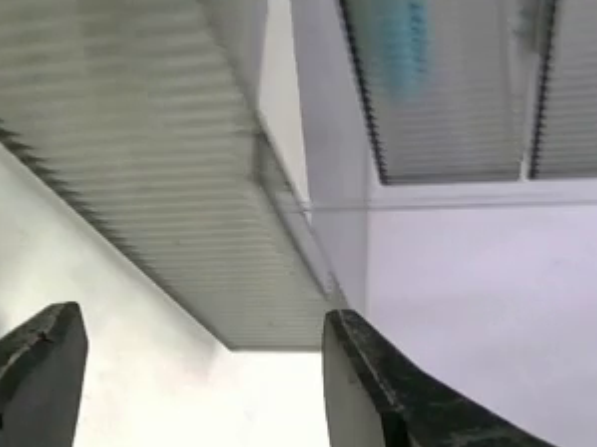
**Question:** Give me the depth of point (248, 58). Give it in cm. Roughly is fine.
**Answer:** 12 cm

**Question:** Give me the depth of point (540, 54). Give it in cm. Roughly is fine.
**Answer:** 23 cm

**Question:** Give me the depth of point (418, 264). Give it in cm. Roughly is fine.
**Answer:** 54 cm

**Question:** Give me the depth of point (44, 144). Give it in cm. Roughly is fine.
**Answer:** 15 cm

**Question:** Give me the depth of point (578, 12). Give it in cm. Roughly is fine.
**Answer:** 21 cm

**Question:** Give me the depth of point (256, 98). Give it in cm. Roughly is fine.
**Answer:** 13 cm

